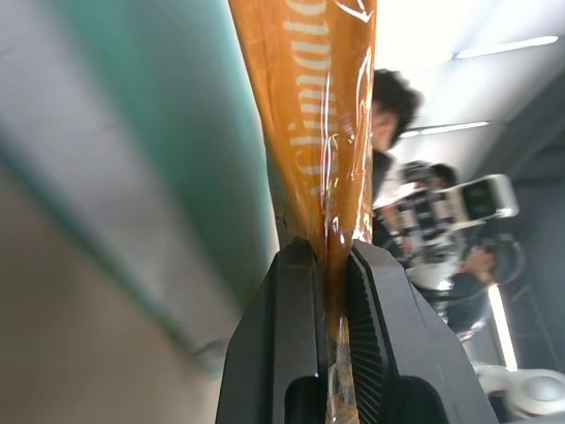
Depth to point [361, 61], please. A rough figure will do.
8 centimeters
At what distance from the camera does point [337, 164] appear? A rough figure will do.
8 centimeters
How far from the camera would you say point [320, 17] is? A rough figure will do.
8 centimeters
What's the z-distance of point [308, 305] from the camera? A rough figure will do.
7 centimeters
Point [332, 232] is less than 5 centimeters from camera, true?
no
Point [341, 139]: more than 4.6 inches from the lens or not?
no
